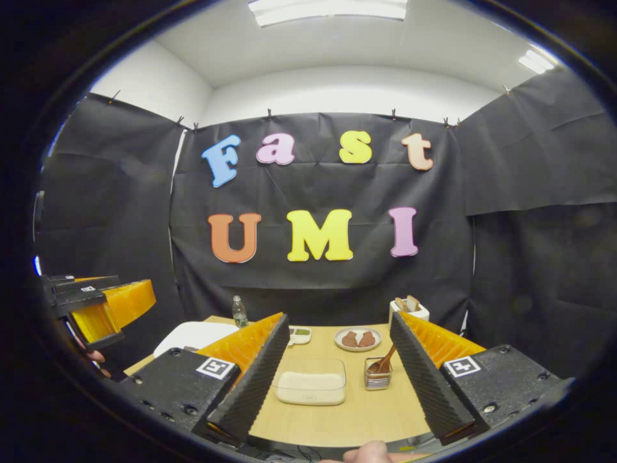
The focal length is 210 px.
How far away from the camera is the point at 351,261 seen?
1.084m

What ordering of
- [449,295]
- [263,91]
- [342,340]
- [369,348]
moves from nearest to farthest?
[369,348] < [342,340] < [449,295] < [263,91]

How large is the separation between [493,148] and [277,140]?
4.367 feet

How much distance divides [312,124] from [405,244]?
103.7 centimetres

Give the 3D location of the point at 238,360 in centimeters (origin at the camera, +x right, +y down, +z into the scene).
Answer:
(-3.8, 7.2, 8.0)

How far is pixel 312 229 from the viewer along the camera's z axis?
3.683 ft

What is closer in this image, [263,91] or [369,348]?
[369,348]

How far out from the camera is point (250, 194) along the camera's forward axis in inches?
44.99

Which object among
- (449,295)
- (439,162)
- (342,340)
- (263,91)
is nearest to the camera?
(342,340)

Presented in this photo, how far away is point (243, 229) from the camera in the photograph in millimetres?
1117

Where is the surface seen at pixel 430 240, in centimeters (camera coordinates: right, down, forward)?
(70.5, 6.0, 105.0)

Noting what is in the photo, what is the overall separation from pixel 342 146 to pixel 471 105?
5.758 ft

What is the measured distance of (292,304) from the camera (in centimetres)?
106.4

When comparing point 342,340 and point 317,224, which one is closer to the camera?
point 342,340

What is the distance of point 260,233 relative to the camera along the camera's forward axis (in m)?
1.119

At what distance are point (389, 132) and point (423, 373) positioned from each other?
1.486m

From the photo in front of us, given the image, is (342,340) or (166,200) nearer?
(342,340)

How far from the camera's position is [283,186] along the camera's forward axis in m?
1.149

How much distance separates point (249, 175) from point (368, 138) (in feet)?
2.599

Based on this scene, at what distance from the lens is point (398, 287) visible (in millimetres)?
1040

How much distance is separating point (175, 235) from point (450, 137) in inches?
78.41

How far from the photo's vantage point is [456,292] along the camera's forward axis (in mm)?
970

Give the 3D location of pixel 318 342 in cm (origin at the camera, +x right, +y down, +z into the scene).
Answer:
(2.7, 53.2, 76.3)
